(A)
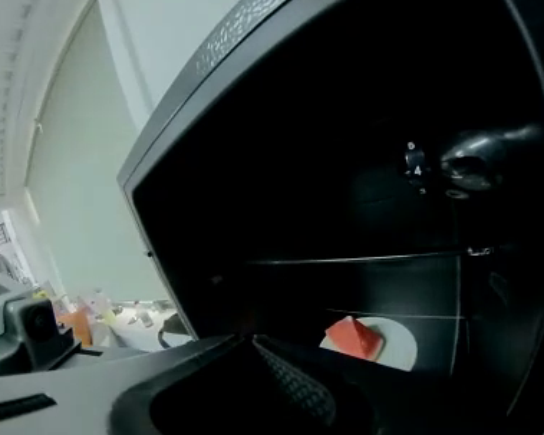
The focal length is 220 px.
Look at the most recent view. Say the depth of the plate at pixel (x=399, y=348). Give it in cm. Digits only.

27.6

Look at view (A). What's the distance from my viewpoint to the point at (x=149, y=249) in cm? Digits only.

25.5

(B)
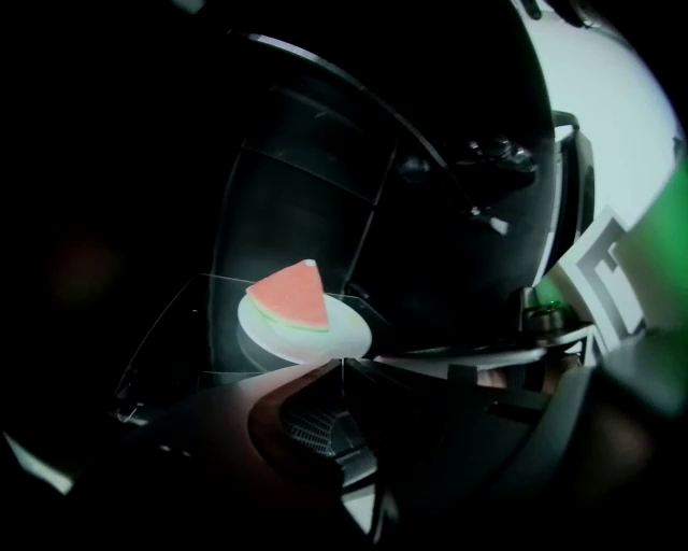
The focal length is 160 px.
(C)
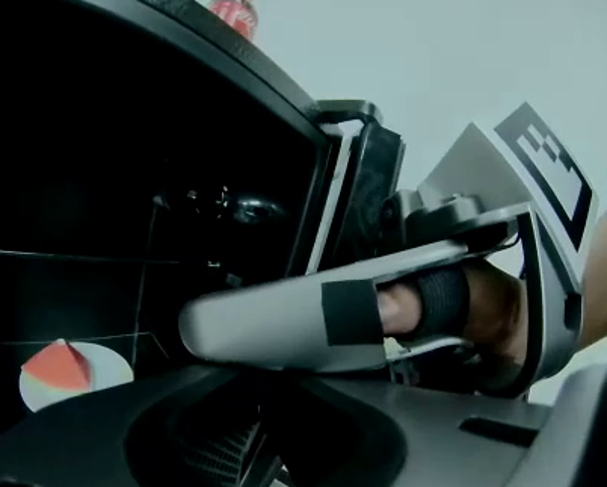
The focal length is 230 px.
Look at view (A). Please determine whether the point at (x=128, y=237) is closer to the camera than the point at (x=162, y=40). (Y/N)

N

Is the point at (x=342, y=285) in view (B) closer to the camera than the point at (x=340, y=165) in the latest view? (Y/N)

N

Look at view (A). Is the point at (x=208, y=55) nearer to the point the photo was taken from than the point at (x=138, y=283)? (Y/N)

Y

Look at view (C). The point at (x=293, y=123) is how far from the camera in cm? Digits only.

17.0

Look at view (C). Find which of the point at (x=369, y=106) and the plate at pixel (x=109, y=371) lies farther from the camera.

plate at pixel (x=109, y=371)

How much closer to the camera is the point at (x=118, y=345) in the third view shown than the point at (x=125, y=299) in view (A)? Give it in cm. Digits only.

113.9

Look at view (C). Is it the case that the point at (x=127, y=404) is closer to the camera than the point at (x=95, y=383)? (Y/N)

Y

